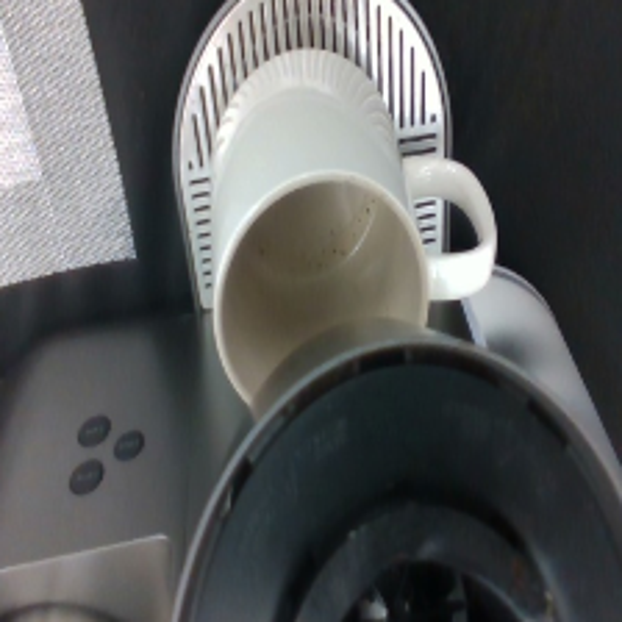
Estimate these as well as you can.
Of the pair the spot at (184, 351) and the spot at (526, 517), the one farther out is the spot at (184, 351).
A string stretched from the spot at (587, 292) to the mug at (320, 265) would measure 0.186 m.
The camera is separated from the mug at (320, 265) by 0.383 m.
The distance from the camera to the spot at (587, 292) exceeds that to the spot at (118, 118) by 0.076 m.
